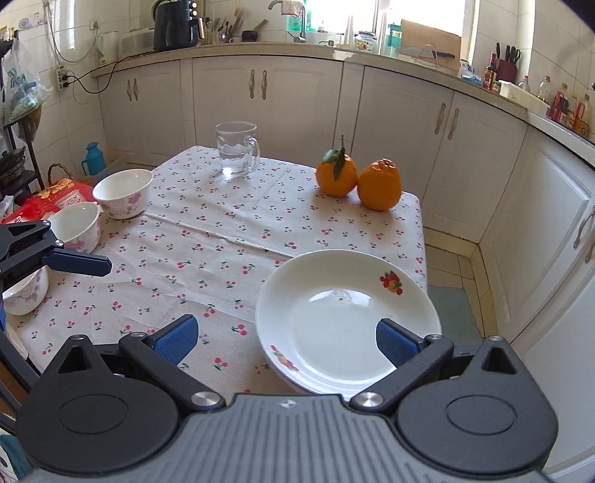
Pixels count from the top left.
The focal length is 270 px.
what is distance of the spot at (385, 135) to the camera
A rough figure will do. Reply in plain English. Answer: 104 cm or so.
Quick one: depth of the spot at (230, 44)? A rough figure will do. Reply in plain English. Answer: 94 cm or so.
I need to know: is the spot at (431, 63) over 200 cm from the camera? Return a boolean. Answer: false
